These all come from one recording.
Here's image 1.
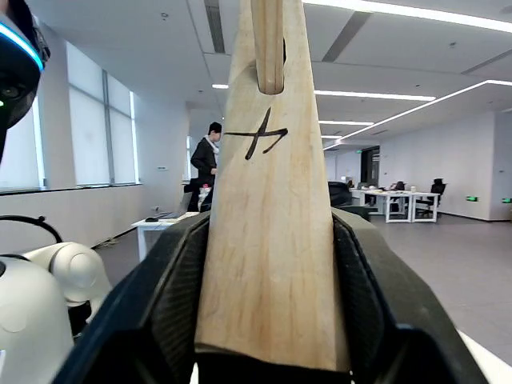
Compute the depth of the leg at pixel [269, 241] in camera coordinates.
0.074 metres
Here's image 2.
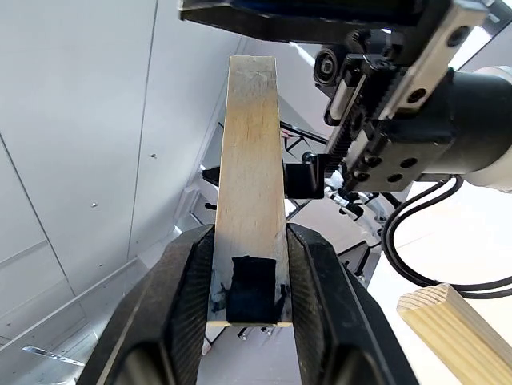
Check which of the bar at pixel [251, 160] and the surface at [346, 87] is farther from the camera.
the surface at [346, 87]
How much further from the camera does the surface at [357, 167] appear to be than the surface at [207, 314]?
0.032 metres
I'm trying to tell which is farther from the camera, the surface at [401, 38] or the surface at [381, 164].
the surface at [381, 164]
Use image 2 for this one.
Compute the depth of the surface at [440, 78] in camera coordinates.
0.091 metres
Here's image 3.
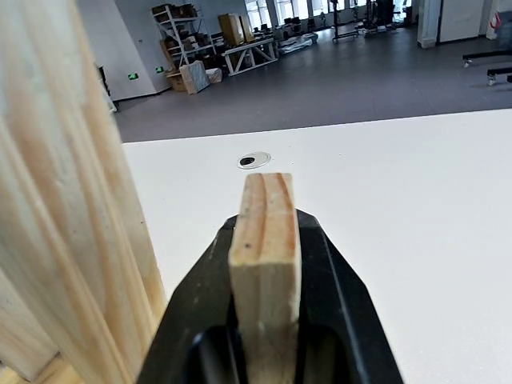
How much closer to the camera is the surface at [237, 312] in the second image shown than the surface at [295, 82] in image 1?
0.022 metres
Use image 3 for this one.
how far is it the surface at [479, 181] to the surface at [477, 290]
0.140 metres
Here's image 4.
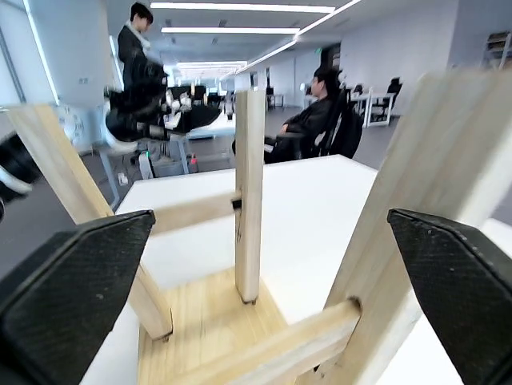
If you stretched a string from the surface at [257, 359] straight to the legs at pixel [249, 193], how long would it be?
0.139 metres
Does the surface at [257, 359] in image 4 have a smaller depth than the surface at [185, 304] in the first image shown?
no
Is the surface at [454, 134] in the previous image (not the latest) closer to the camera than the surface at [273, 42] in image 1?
no
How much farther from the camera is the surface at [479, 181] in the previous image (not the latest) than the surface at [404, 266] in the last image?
0.152 metres
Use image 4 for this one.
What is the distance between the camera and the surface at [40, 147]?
0.154 metres
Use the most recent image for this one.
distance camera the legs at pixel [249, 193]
0.224 metres
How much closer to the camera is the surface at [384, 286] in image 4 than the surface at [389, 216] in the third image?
0.128 metres
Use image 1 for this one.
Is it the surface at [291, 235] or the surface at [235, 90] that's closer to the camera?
the surface at [291, 235]
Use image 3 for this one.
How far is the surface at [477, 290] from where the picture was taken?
0.171 metres
